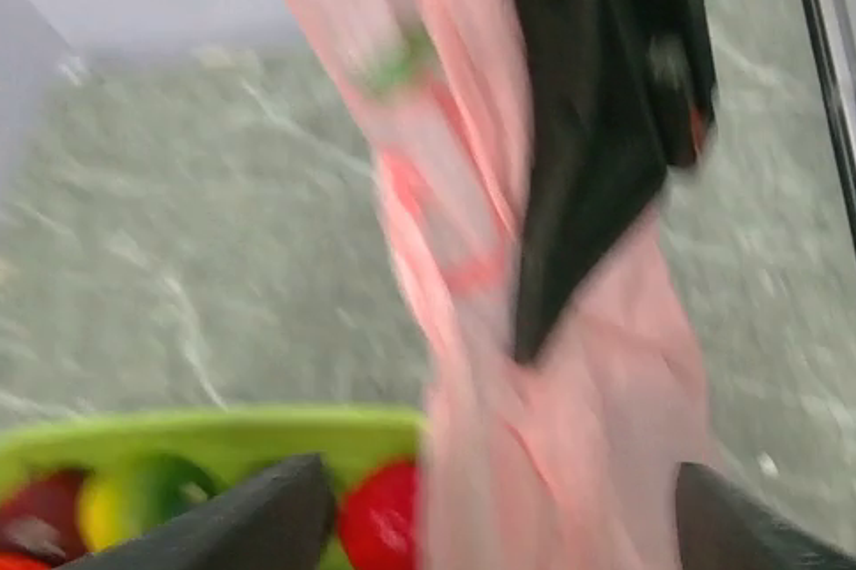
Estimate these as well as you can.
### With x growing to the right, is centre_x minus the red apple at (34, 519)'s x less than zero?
no

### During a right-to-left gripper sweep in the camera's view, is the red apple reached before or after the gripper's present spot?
after

